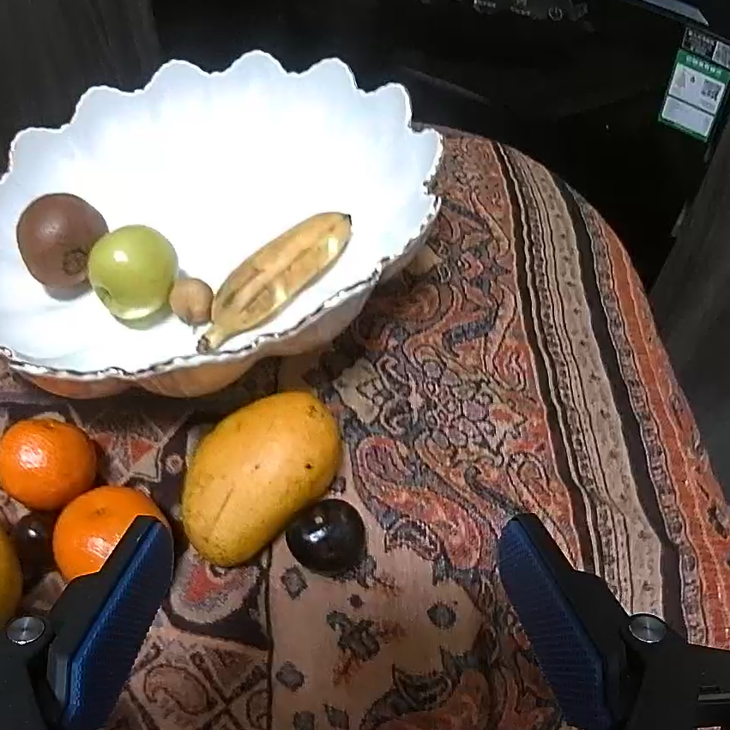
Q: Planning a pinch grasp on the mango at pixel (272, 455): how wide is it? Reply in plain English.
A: To grasp the mango at pixel (272, 455), the gripper must open about 4.6 cm.
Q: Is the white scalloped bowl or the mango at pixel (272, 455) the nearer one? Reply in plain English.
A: Looking at the white scalloped bowl and the mango at pixel (272, 455), the camera sits closer to the mango.
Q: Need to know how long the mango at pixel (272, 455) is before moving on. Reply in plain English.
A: Taking its longest dimension, the mango at pixel (272, 455) measures about 7.3 cm.
